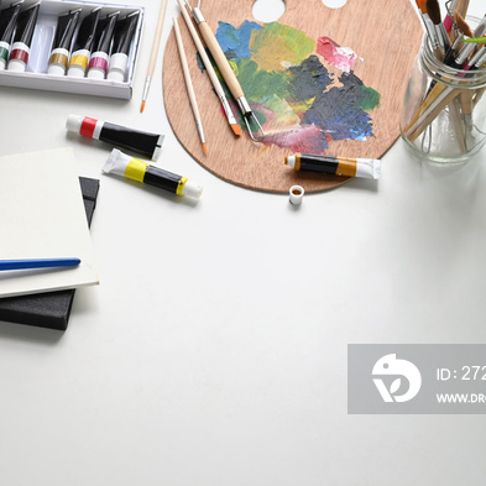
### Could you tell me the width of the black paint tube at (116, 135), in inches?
Somewhere near 0.7 inches.

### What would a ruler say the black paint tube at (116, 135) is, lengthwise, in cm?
I'd say 8.7 centimetres.

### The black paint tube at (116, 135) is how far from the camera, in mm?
About 1178 millimetres.

